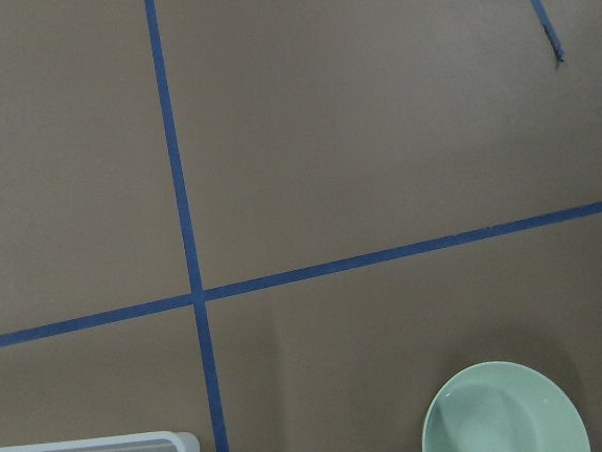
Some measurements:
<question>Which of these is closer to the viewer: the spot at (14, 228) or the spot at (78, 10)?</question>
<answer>the spot at (14, 228)</answer>
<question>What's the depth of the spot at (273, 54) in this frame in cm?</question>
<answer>49.0 cm</answer>
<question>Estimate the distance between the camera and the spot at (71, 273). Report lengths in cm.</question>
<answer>41.6 cm</answer>
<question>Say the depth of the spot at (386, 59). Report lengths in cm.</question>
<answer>49.2 cm</answer>
